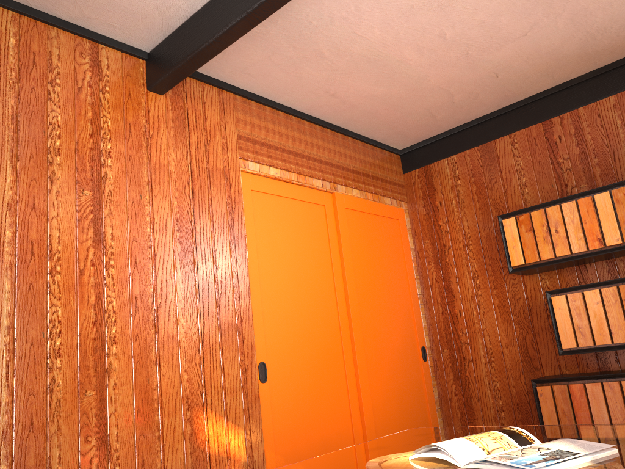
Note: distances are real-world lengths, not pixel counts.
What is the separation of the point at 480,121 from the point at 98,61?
270cm

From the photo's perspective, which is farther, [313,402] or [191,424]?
[313,402]

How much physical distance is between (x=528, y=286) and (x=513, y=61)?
1487 millimetres

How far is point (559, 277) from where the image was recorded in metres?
3.57

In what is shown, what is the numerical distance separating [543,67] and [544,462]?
288 centimetres

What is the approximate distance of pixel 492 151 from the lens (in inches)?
156

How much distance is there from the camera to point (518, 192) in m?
3.81

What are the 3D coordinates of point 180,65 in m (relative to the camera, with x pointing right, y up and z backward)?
(-0.63, 0.80, -2.57)

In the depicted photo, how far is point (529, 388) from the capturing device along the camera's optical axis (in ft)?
11.9

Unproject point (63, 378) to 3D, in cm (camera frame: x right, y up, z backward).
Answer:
(-97, -56, -211)

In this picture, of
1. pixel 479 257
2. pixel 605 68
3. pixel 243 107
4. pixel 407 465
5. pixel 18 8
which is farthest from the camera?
pixel 479 257

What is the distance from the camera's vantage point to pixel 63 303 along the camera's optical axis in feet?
7.15

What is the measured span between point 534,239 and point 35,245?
2780 mm

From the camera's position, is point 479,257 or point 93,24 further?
point 479,257

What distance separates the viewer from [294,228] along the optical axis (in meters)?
3.40

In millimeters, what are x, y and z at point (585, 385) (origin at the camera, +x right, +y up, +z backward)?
(1577, -874, -3133)

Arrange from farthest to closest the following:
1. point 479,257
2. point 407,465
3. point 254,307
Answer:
point 479,257 > point 254,307 > point 407,465

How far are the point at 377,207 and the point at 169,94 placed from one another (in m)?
1.84

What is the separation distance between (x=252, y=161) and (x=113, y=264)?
3.67ft

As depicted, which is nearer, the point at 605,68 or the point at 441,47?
the point at 441,47

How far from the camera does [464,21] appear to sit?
2.84 m

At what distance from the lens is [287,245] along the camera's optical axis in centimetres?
332

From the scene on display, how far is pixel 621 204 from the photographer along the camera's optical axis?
3.07 m
